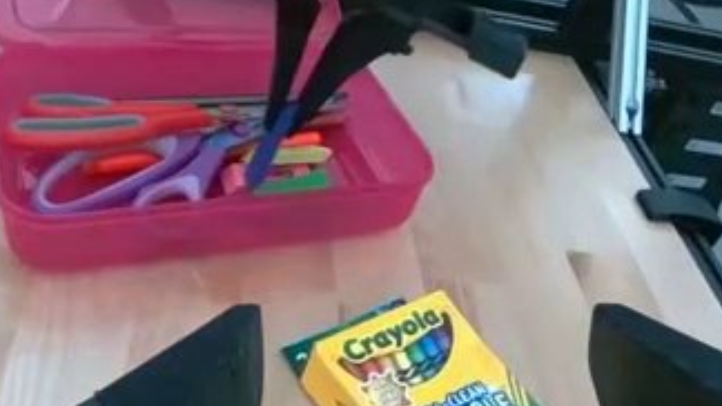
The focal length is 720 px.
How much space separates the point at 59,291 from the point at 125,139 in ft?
0.269

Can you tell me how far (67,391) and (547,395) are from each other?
8.29 inches

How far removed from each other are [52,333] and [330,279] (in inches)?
5.13

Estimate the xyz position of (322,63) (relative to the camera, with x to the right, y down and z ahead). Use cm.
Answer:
(-1.9, -6.7, 34.7)

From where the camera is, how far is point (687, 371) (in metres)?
0.081

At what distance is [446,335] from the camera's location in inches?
12.38

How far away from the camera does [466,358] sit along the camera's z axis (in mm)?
309

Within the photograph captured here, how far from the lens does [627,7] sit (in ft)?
1.842

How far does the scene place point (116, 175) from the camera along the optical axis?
1.200 ft

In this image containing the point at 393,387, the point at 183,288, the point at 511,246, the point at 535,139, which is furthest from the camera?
the point at 535,139

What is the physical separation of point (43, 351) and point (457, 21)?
9.11 inches

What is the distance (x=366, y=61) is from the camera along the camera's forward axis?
1.124ft

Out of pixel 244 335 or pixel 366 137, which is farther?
pixel 366 137

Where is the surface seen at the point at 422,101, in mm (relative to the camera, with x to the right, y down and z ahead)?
(43, -72, 513)

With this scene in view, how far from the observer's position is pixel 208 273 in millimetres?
347

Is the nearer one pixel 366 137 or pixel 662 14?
pixel 366 137

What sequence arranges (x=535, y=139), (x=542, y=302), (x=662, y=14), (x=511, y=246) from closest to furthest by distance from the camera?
1. (x=542, y=302)
2. (x=511, y=246)
3. (x=535, y=139)
4. (x=662, y=14)

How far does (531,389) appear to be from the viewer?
33.8 cm

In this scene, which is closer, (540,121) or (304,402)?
(304,402)

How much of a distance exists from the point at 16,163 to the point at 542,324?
0.886 feet

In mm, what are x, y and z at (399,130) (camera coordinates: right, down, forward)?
(22, -41, 410)

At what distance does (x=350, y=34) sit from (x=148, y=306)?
6.09 inches

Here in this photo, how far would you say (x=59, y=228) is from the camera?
0.306 m
